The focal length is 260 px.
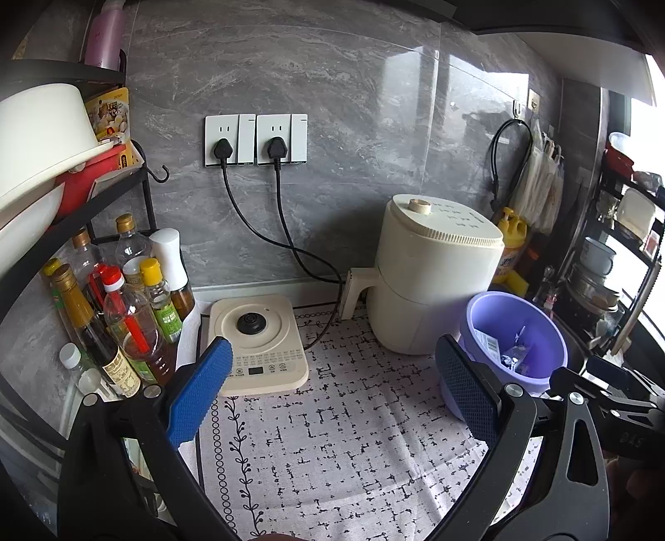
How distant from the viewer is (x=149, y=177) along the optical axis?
346mm

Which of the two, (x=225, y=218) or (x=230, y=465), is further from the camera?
(x=225, y=218)

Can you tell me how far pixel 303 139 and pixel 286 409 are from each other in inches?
17.34

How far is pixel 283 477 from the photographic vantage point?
0.827 ft

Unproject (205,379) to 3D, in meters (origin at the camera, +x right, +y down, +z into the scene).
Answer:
(-0.051, 0.045, 0.087)

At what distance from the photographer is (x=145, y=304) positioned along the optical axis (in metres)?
0.294

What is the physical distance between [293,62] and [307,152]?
17.0cm

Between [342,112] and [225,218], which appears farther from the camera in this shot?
[225,218]

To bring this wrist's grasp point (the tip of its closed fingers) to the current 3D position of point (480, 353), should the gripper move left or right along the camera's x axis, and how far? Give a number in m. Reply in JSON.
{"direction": "right", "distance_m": 0.184}

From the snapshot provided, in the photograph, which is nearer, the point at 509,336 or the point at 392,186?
the point at 509,336

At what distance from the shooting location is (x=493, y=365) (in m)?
0.247

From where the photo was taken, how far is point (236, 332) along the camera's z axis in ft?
1.438

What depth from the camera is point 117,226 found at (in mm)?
303

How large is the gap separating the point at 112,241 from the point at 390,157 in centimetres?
56.5

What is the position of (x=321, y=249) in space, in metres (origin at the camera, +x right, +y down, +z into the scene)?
(-0.022, -0.037, 0.535)

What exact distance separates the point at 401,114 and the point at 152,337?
58.5 cm

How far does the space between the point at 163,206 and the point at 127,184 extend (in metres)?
0.126

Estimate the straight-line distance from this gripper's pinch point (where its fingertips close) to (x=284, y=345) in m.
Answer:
0.323

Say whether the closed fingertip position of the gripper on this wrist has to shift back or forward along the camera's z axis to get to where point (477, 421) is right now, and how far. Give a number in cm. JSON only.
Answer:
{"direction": "back", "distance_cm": 6.2}

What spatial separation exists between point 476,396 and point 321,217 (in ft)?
1.481

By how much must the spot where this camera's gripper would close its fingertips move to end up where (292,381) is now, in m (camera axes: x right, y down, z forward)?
(-0.061, 0.142, 0.234)

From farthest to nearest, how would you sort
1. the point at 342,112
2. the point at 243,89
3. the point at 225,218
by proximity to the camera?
the point at 225,218, the point at 342,112, the point at 243,89

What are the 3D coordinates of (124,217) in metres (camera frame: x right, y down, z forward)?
(-0.336, -0.079, 0.307)

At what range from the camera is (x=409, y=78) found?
1.248ft

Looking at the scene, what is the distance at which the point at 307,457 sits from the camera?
284mm

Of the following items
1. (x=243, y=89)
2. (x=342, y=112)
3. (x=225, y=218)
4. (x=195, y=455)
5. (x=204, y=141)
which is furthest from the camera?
(x=225, y=218)

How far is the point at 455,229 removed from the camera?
344mm
